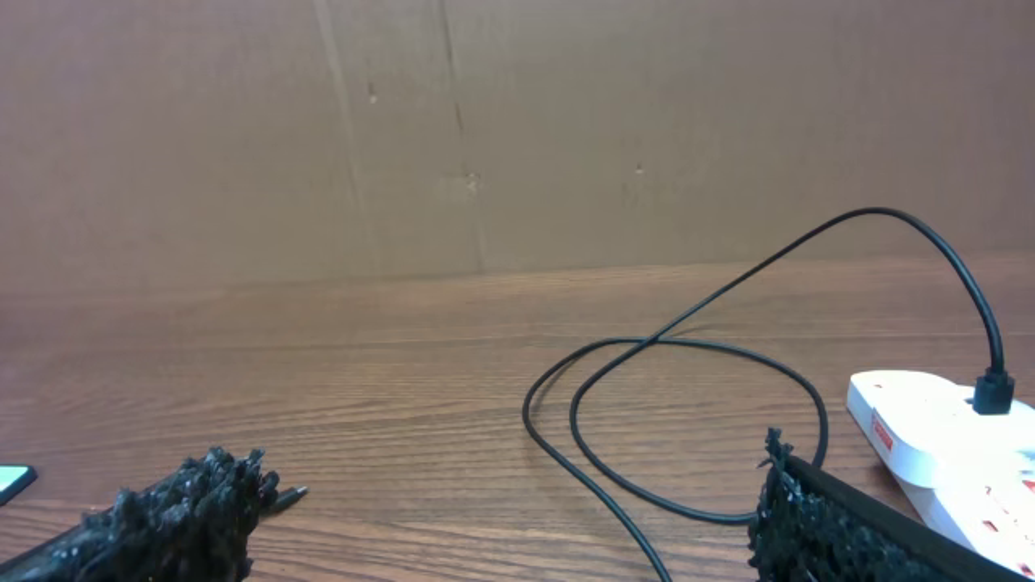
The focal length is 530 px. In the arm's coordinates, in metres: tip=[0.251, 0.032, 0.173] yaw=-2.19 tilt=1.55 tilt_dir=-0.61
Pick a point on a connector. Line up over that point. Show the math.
Connector: at (993, 390)
Where the gripper would land: below the image
Offset right in the image ≈ 0.225 m
Offset up in the image ≈ 0.142 m
Image right, in the arm's axes = (cos(yaw), sin(yaw)) = (cos(-2.19), sin(-2.19)) = (-0.580, -0.814)
Image up, in the arm's axes = (-sin(yaw), cos(yaw)) = (0.814, -0.580)
Move = offset right × image right + offset up × image up = 0.225 × (-0.580, -0.814) + 0.142 × (0.814, -0.580) = (-0.015, -0.266) m
Target = tip + move = (0.251, 0.032) + (-0.015, -0.266) = (0.236, -0.234) m
Length of the move = √((-0.015)² + (-0.266)²) = 0.266 m
Lined up before the move (within 0.02 m)? 0.266 ≥ 0.02, so no
